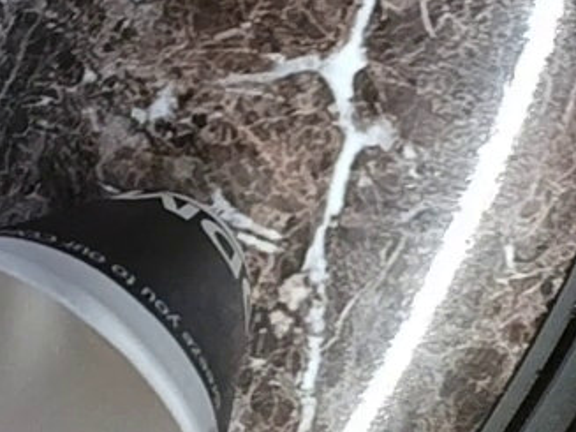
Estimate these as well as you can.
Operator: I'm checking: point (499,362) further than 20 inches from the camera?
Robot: Nope.
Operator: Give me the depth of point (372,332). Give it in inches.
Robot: 9.1 inches.
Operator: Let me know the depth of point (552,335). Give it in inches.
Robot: 9.0 inches.
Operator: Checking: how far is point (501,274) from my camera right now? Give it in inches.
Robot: 8.8 inches.
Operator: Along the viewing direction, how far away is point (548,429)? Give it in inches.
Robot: 9.3 inches.
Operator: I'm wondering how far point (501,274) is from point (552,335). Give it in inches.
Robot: 1.5 inches.
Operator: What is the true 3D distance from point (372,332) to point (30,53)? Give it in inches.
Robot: 6.7 inches.
